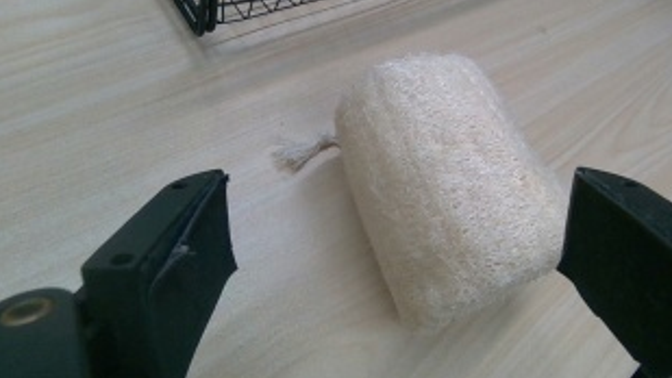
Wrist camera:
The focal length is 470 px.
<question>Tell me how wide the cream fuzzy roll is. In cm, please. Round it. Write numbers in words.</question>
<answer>six centimetres</answer>
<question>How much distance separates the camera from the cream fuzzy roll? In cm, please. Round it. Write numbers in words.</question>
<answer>thirteen centimetres</answer>
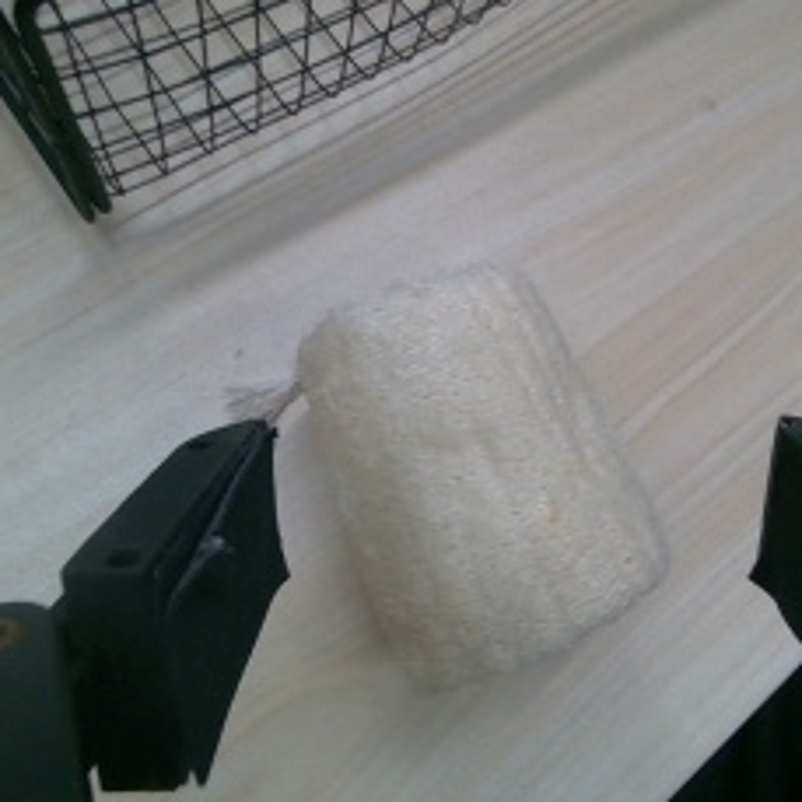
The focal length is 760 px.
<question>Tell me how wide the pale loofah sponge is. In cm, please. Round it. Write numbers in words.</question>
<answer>six centimetres</answer>
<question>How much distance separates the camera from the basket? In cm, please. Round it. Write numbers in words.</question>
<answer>twenty-one centimetres</answer>
